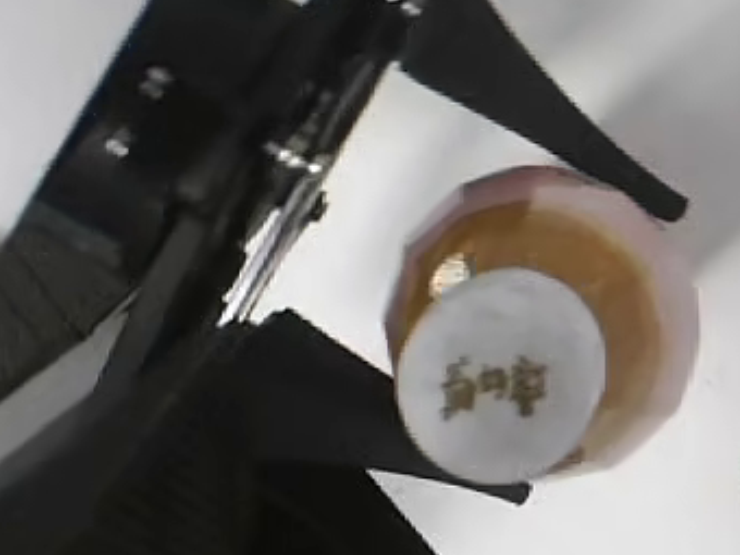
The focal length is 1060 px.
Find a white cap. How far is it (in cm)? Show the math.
Position in the image: (503, 360)
Endpoints: (452, 473), (550, 276)
Size in the image = √((550 − 452)² + (473 − 276)²) = 220 px
Physical size ≈ 3.2 cm
Distance = focal length × physical size / size in the image = 1060 × 3.2 / 220 = 15.4 cm
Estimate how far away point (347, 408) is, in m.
0.221
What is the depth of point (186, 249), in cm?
20.7
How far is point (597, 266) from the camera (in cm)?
19.4
